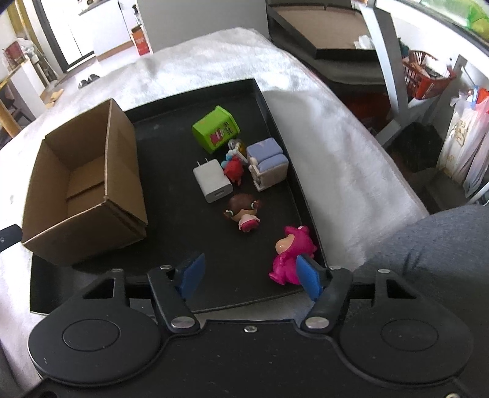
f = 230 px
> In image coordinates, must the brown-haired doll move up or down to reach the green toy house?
up
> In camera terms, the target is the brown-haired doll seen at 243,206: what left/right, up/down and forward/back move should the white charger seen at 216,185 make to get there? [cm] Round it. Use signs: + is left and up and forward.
[-3, -2, -2]
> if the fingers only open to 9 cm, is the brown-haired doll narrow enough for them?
yes
